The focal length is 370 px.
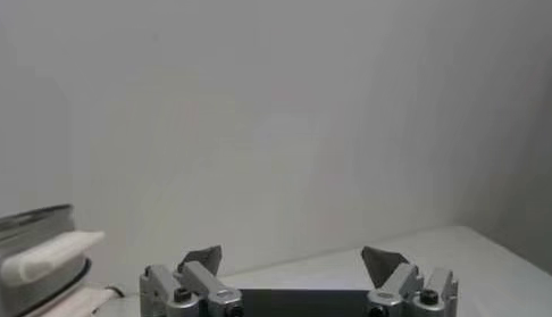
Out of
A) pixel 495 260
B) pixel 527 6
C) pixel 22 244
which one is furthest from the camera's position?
pixel 527 6

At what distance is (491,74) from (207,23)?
0.515m

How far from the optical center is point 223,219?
70.3 centimetres

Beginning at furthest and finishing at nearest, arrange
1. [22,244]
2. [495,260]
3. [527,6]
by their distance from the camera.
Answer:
[527,6], [495,260], [22,244]

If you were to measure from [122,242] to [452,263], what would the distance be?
58.4 cm

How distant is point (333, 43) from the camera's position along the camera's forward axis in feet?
2.173

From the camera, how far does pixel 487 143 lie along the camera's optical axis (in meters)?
0.681

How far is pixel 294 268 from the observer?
668 mm

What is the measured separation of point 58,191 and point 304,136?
1.578 feet

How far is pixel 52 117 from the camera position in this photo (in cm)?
68.7

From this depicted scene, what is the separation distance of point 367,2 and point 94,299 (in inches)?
23.87

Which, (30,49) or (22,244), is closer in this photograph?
(22,244)

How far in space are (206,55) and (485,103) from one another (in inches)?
20.15

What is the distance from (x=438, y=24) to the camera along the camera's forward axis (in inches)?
25.83

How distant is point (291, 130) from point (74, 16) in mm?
438

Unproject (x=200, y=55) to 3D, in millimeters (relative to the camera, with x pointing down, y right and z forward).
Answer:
(-185, -135, 668)

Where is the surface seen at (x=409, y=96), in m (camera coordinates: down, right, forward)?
(-0.112, 0.241, 0.672)

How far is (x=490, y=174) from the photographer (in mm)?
688

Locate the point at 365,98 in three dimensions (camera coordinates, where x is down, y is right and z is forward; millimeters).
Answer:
(-108, 161, 673)

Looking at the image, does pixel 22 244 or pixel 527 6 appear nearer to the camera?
pixel 22 244

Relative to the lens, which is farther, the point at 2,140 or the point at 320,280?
the point at 2,140

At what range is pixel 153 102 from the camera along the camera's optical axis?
2.230ft

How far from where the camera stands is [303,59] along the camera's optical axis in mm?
666
